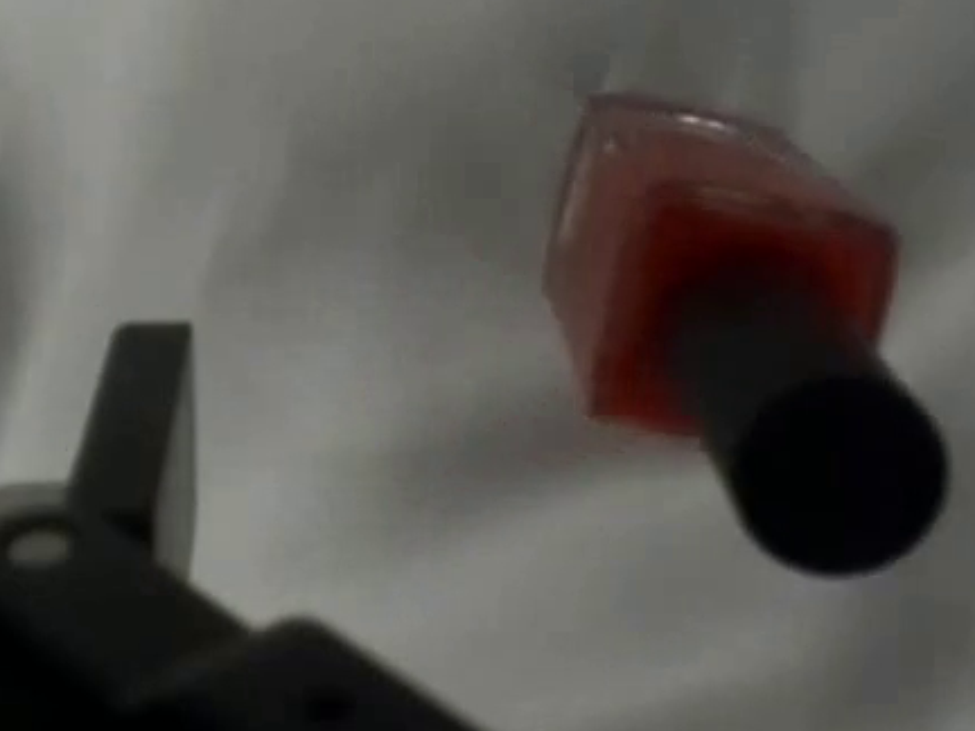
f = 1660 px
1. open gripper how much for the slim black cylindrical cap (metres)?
0.016
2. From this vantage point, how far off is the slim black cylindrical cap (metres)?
0.131
